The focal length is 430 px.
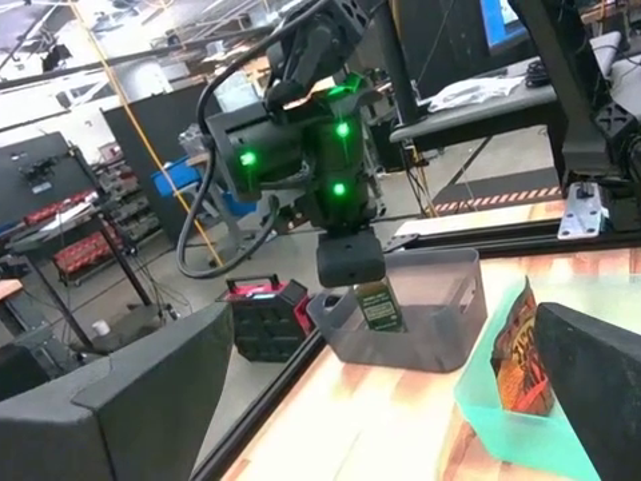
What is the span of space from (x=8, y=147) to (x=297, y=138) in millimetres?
2947

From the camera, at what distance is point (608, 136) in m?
0.462

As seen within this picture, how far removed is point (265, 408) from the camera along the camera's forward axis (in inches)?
20.42

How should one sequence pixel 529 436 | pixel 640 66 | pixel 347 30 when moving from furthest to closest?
pixel 640 66 → pixel 347 30 → pixel 529 436

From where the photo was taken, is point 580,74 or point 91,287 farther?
point 91,287

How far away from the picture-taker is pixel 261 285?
85.26 inches

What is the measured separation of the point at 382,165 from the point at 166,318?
7.139 feet

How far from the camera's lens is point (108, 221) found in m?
3.228

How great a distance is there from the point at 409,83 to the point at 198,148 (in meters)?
2.761

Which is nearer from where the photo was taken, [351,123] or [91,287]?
[351,123]

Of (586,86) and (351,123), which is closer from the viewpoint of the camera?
(351,123)

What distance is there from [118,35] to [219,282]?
3.338m

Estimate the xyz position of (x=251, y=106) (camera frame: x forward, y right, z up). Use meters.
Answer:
(0.358, -0.056, 0.110)

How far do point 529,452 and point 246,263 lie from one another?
3690 millimetres

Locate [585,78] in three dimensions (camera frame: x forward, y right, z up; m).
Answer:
(0.453, 0.290, 0.178)

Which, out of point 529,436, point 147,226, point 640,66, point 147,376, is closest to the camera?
point 147,376

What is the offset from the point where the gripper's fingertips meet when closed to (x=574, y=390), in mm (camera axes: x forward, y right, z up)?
(-21, 37, -12)

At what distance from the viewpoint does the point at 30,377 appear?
2187 mm

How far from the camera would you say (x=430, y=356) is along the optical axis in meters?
0.460

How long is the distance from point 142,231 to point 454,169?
3928 mm

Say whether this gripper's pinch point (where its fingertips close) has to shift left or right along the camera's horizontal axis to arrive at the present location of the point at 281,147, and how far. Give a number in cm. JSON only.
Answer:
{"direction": "left", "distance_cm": 4.9}

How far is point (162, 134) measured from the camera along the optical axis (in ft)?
14.477

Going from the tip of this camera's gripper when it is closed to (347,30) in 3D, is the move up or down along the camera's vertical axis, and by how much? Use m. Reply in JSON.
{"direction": "up", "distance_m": 0.184}

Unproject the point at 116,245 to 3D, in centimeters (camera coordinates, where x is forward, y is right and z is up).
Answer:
(335.8, -153.5, -3.6)

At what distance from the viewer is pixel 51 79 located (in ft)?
15.991

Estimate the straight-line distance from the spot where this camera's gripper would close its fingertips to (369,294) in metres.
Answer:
0.412

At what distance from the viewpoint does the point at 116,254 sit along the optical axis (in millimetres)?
3392
